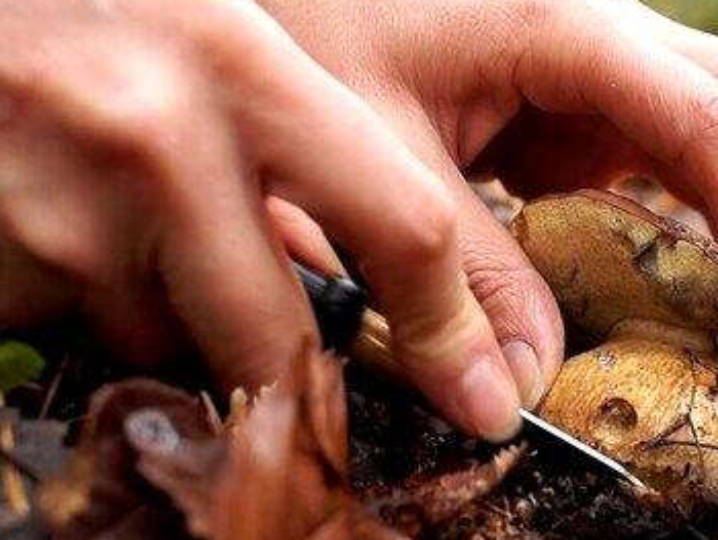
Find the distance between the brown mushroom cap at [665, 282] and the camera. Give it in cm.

44.0

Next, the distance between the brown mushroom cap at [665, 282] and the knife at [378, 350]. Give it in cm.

6.8

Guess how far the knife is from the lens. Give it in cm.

42.0

